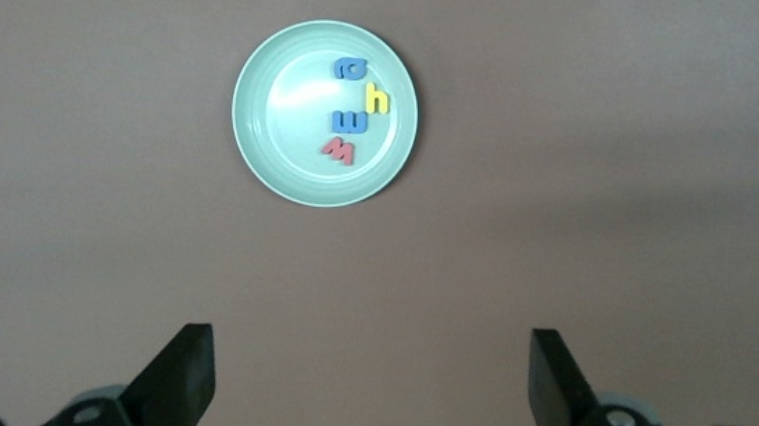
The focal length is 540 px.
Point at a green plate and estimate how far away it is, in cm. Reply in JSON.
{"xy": [317, 156], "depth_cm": 60.1}
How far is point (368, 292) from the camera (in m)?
0.619
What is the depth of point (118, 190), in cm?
61.5
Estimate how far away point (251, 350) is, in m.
0.630
